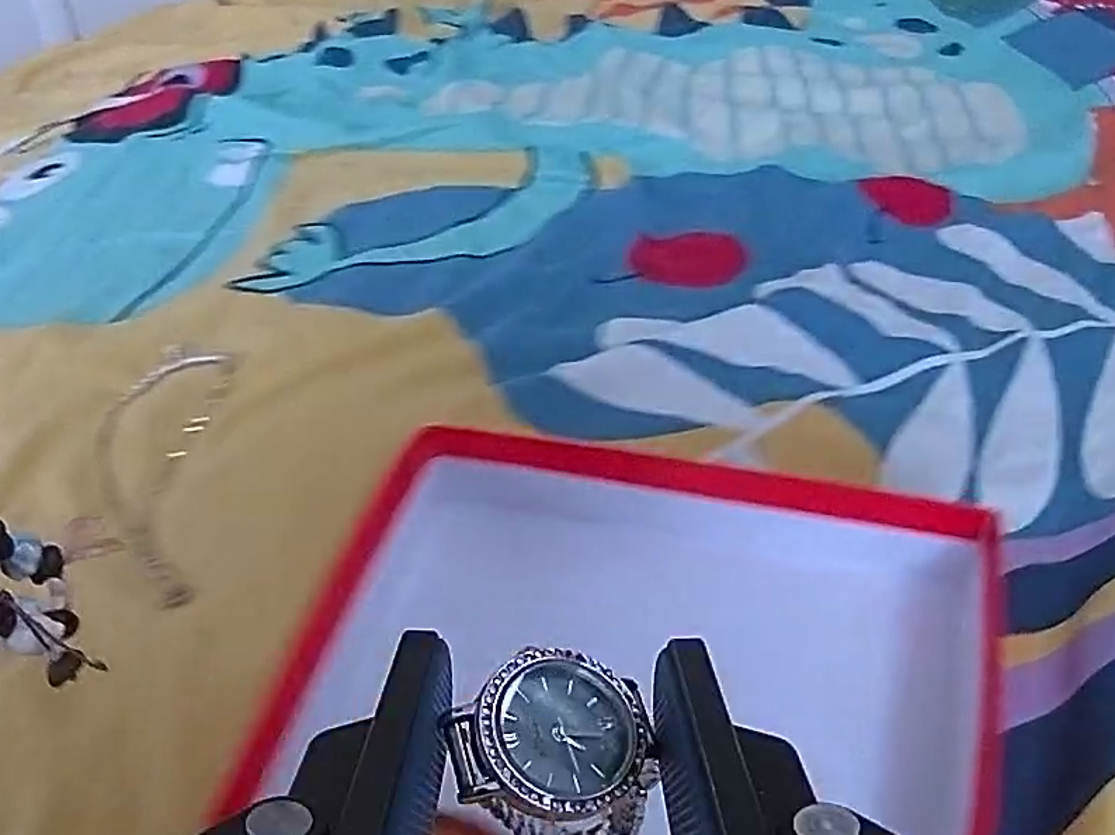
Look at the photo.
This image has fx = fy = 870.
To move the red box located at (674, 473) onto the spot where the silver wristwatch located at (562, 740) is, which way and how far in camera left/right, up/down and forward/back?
0.040m left, then 0.028m down, then 0.183m back
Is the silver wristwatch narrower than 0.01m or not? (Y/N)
N
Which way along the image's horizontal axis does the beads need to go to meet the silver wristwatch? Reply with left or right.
right
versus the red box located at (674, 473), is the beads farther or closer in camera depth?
closer
